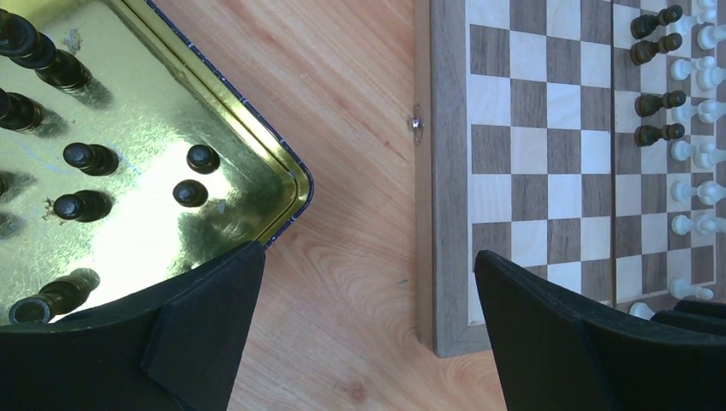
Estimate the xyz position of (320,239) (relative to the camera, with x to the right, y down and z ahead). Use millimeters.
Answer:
(-29, 18, 224)

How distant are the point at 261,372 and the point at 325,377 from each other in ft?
0.128

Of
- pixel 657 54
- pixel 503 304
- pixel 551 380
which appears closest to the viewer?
pixel 551 380

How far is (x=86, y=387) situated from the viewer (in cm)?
6.0

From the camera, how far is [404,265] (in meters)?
0.243

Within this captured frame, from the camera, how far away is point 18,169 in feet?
0.560

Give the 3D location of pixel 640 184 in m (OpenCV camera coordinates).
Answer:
(0.206, -0.019, 0.277)

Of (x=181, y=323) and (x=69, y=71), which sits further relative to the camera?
(x=69, y=71)

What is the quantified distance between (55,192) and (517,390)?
0.704 ft

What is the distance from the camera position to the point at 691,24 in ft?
0.930

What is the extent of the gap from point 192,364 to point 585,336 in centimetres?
9.2

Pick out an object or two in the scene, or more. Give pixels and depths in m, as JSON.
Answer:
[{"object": "shiny yellow tray", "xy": [146, 227], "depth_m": 0.190}]

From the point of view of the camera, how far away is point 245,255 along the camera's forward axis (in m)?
0.130

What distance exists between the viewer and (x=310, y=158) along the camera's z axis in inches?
8.68

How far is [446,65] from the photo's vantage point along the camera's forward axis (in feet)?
0.725

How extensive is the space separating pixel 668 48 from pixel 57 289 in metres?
0.385

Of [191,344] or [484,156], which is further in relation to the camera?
[484,156]

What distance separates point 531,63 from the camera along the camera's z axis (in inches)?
9.49
